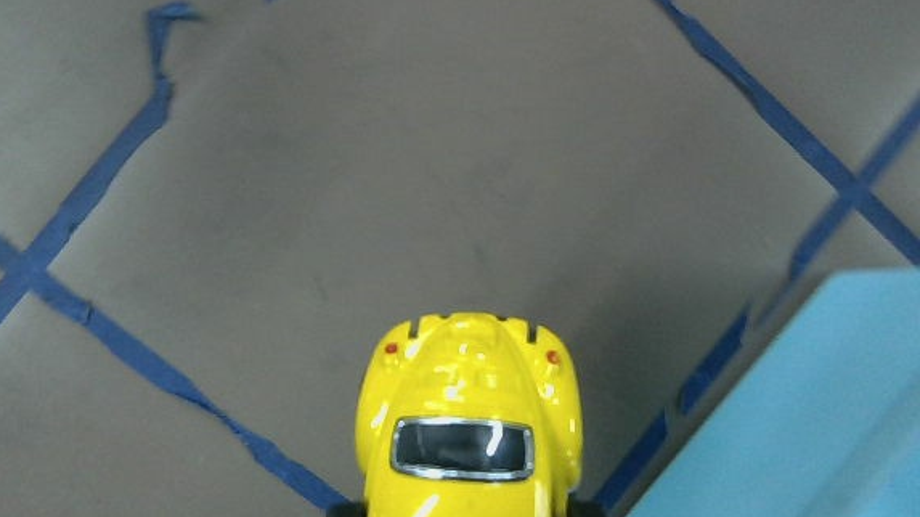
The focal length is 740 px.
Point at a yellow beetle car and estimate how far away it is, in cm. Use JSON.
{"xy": [468, 415], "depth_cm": 14.7}
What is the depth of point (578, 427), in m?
0.16
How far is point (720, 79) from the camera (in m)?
0.30
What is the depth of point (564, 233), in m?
0.30
